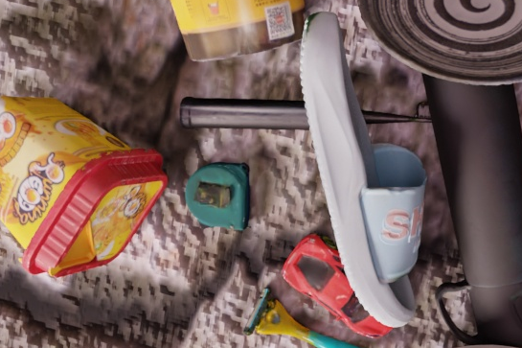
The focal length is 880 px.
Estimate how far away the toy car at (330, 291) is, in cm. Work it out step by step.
Edges: (305, 236), (376, 337)
True span ≈ 10.3 cm
Span in pixels = √((376 − 305)² + (337 − 236)²) = 123 px
Distance from the camera = focal length × true span / span in pixels = 880 × 10.3 / 123 = 73.7 cm
